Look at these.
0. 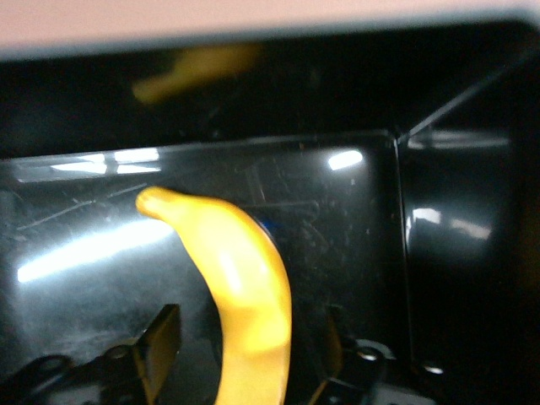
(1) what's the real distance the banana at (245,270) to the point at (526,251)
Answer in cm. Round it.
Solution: The vector from the banana at (245,270) to the point at (526,251) has a length of 11 cm.
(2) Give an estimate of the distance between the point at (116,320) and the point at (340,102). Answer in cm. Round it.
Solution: A straight line from the point at (116,320) to the point at (340,102) would be 17 cm long.
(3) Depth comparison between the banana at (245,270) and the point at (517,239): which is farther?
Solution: Given the banana at (245,270) and the point at (517,239), the farther one from the lens is the banana at (245,270).
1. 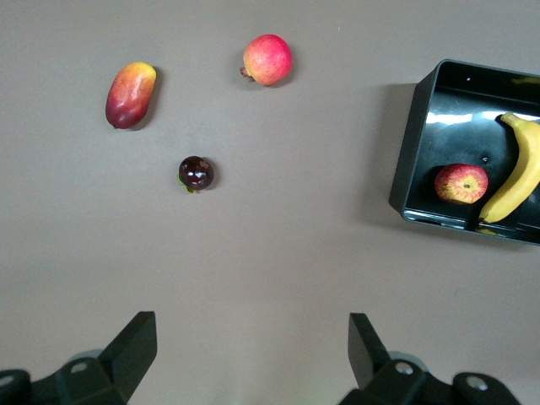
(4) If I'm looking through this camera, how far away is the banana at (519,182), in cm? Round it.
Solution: In this image, the depth of the banana at (519,182) is roughly 54 cm.
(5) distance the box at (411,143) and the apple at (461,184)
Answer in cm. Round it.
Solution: Going straight from the box at (411,143) to the apple at (461,184) covers 10 cm.
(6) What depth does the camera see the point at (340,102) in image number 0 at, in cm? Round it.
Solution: From where the picture was taken, the point at (340,102) in image number 0 is about 15 cm away.
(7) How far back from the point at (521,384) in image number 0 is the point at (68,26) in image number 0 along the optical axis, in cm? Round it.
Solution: Seen from the camera, the point at (68,26) in image number 0 lies further off than the point at (521,384) in image number 0 by about 7 cm.
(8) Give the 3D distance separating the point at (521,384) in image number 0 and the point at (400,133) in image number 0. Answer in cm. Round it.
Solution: The segment joining the point at (521,384) in image number 0 and the point at (400,133) in image number 0 has a length of 12 cm.
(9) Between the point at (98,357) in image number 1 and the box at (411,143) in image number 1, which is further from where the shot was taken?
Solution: Between the box at (411,143) in image number 1 and the point at (98,357) in image number 1, the object deeper in the scene is the box at (411,143) in image number 1.
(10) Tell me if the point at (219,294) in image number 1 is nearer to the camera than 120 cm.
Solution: Yes
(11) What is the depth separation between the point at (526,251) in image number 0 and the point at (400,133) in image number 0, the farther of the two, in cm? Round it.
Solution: The additional distance from the camera to the point at (400,133) in image number 0, beyond the point at (526,251) in image number 0, is 7 cm.
